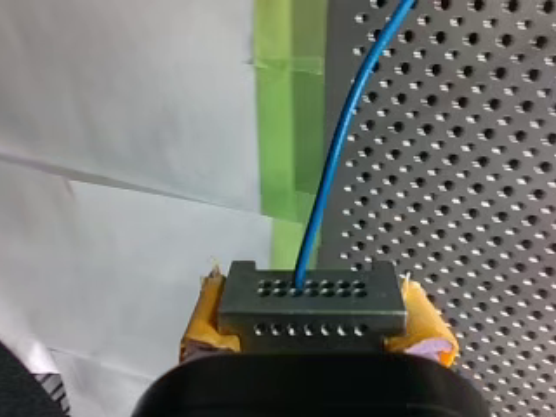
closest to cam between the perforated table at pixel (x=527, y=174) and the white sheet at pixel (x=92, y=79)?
the perforated table
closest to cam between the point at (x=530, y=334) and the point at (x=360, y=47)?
the point at (x=360, y=47)
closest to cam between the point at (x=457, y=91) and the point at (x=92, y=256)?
the point at (x=457, y=91)
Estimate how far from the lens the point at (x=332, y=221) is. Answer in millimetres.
412 mm
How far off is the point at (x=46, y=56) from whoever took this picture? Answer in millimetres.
429 mm
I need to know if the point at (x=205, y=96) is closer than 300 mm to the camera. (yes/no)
no
